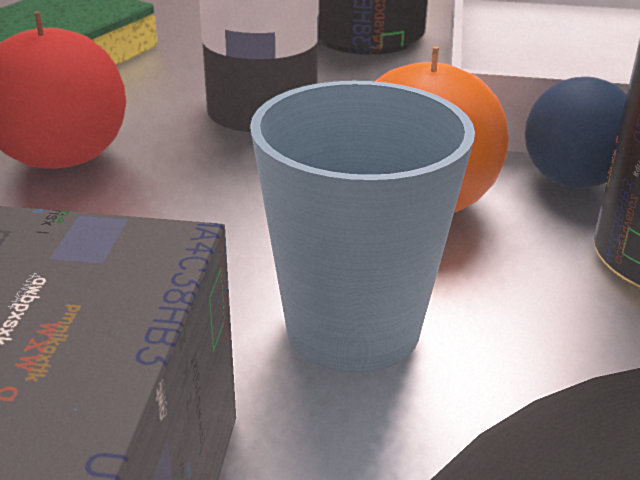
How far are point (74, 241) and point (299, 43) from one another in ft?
0.76

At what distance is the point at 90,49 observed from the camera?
38.1 centimetres

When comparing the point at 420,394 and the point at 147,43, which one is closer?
the point at 420,394

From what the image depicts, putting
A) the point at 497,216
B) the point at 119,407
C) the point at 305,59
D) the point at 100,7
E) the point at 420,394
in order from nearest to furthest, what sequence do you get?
the point at 119,407, the point at 420,394, the point at 497,216, the point at 305,59, the point at 100,7

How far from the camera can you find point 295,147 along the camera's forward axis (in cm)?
29.0

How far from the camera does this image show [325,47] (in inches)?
21.29

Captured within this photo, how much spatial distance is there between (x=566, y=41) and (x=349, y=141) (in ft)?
1.00

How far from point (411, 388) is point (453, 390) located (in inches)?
0.55

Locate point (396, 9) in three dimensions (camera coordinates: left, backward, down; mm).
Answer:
(-46, -513, -139)

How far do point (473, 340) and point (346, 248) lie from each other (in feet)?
0.25

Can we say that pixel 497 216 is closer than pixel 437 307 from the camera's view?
No

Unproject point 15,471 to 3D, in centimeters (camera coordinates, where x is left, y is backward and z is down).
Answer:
(5.6, -15.6, 4.3)

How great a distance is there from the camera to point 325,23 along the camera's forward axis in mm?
525

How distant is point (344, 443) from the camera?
26.1 centimetres

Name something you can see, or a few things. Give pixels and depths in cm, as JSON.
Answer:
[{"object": "cup", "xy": [358, 224], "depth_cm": 24.5}]

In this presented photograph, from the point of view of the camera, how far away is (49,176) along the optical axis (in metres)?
0.40

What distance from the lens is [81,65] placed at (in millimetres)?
372

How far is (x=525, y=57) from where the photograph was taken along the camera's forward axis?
1.714 feet
